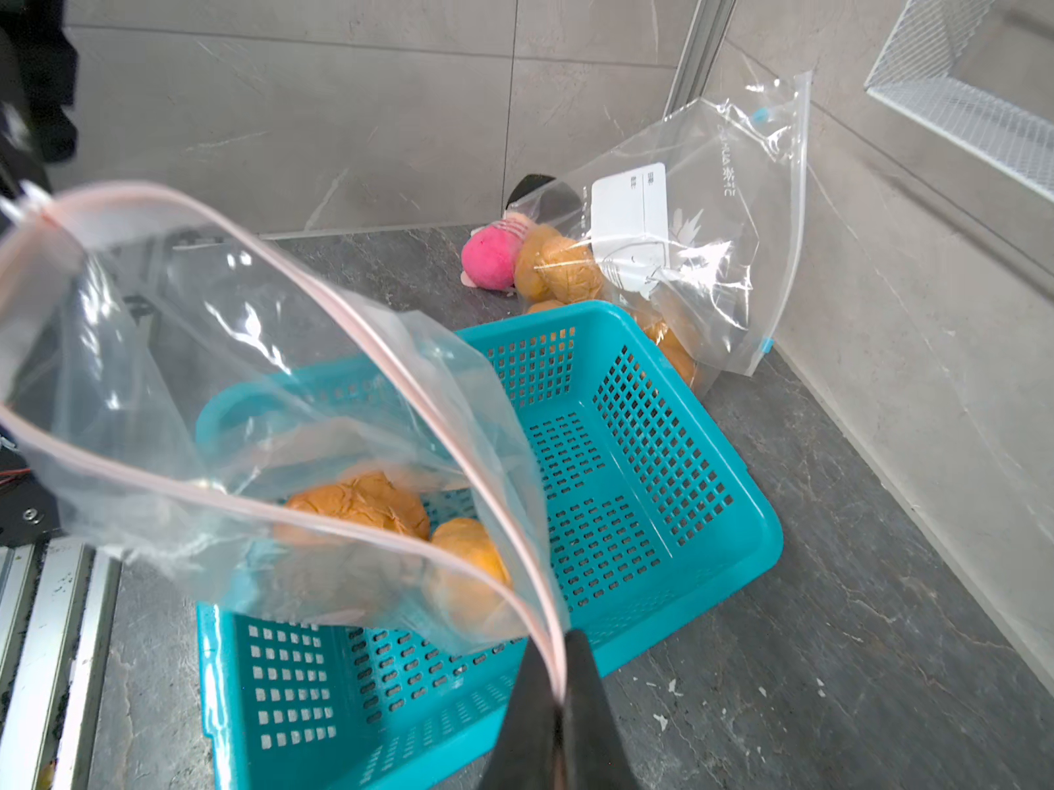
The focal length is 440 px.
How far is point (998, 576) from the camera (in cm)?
44.0
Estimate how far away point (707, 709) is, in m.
0.340
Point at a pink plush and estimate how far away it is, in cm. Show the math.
Location: (490, 253)
Edges: (482, 287), (504, 216)
Span in pixels = sqrt((504 - 482)^2 + (287 - 216)^2) = 74 px
Physical span ≈ 8.6 cm
Distance from the camera = focal length * physical span / span in pixels = 440 * 8.6 / 74 = 51.1 cm
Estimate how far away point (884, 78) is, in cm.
36.9
